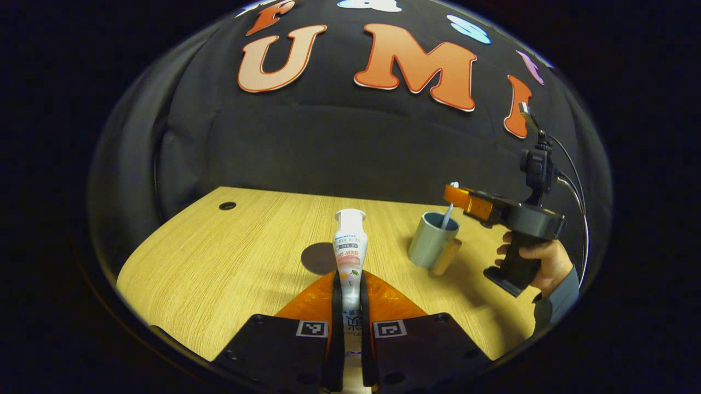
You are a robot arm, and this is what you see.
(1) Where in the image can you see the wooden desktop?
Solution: (219, 262)
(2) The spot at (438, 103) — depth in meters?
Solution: 0.406 m
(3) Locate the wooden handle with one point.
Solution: (445, 258)
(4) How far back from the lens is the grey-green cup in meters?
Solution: 0.280 m
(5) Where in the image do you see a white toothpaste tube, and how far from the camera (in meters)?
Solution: (350, 246), 0.136 m
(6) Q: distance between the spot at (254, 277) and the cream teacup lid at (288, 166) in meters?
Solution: no cream teacup lid in this image
